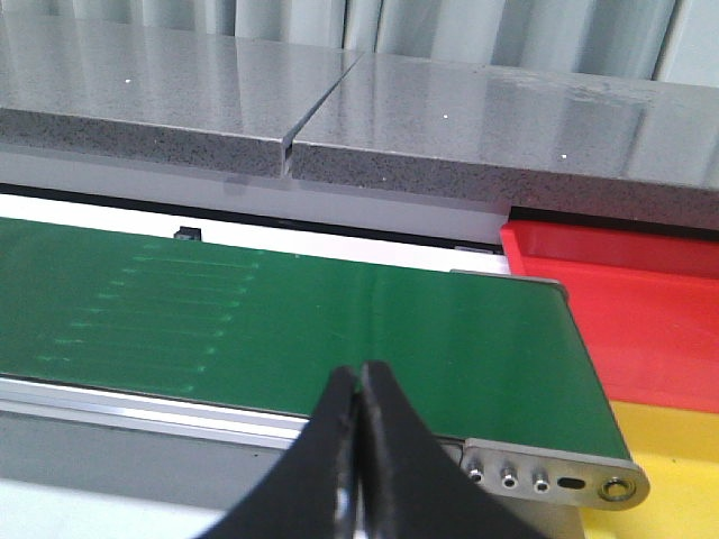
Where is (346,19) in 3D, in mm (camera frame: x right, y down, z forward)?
(-32, -468, 1086)

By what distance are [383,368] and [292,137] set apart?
47.3cm

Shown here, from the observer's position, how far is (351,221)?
1.883ft

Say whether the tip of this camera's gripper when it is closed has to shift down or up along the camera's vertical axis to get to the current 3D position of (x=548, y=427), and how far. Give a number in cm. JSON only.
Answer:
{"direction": "down", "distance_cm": 4.6}

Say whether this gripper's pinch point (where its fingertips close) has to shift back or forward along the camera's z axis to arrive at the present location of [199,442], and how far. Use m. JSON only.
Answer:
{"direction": "forward", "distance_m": 0.145}

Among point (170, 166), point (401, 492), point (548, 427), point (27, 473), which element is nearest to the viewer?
point (401, 492)

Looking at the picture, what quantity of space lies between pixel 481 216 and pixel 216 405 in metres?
0.36

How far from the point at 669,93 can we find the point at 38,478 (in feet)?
3.20

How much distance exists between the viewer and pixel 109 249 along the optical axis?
0.37 metres

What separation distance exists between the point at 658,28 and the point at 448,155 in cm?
76.1

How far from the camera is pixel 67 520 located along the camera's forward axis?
0.28 m

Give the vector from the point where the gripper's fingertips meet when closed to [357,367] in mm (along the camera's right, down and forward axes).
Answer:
(-3, 25, 165)

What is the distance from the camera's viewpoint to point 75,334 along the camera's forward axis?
0.957 feet

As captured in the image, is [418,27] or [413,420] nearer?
[413,420]

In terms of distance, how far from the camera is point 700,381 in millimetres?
397

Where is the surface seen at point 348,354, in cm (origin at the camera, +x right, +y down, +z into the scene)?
(-0.7, 5.1, 29.2)

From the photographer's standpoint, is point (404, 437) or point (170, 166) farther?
point (170, 166)

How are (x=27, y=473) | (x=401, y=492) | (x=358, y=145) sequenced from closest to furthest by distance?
1. (x=401, y=492)
2. (x=27, y=473)
3. (x=358, y=145)

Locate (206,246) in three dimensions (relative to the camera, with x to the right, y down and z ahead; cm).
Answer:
(-10.9, -0.8, 38.4)

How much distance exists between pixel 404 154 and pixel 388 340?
0.26 meters

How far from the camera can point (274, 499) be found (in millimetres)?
69

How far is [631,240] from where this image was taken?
0.53 metres

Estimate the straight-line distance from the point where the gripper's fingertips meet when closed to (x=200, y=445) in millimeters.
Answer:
175

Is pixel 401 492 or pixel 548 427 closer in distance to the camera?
pixel 401 492

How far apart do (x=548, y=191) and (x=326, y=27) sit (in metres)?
0.73

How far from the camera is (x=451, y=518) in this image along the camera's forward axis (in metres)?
0.06

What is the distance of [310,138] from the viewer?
0.54 metres
